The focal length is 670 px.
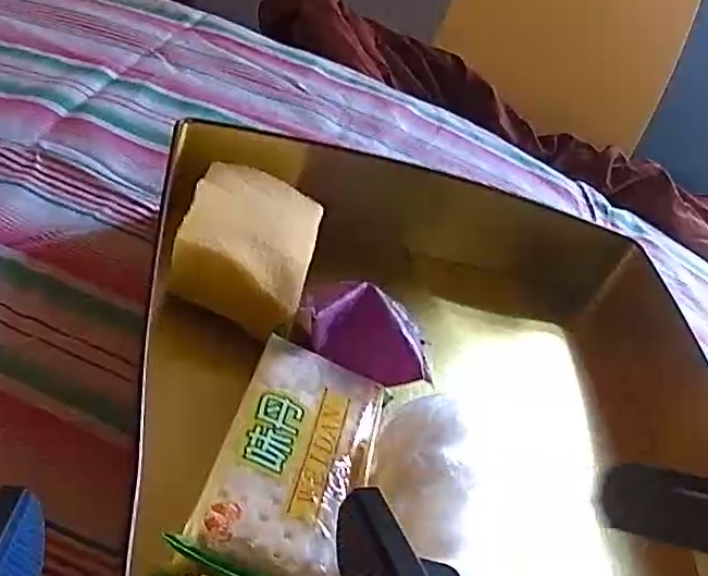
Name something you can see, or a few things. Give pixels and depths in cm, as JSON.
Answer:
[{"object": "cracker pack", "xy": [281, 466], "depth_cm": 20.6}]

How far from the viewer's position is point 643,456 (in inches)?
12.81

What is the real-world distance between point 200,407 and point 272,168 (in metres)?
0.123

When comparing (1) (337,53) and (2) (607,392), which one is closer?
(2) (607,392)

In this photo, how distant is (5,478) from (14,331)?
65 mm

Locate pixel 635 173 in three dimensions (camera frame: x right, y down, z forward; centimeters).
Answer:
(26.3, -10.4, 57.1)

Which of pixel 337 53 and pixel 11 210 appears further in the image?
pixel 337 53

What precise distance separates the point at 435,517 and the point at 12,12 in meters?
0.441

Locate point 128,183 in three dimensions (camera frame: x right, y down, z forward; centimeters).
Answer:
(-11.1, -5.3, 31.9)

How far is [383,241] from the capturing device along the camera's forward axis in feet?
1.164

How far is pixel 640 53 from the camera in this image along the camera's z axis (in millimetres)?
958

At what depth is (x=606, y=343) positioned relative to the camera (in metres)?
0.380

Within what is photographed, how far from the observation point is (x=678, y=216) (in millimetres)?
569

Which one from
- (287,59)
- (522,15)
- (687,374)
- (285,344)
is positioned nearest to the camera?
(285,344)

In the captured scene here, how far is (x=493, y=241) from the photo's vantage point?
36.7cm

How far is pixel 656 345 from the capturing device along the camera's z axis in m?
0.347

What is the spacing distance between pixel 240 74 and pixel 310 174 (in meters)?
0.170

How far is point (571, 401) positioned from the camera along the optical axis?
33.3 cm
